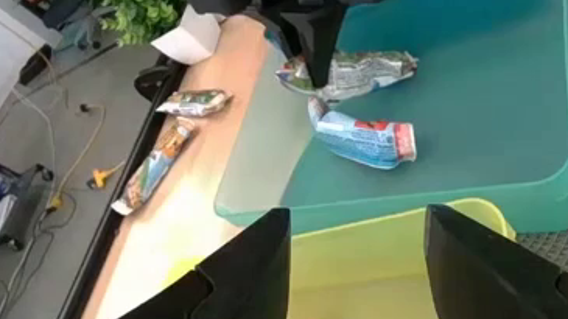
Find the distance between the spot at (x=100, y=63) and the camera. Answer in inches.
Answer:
159.2 inches
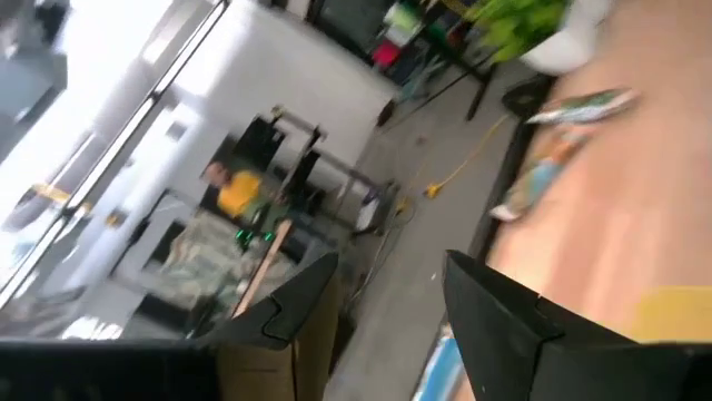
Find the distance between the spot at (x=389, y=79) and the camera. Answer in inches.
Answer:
183.5 inches
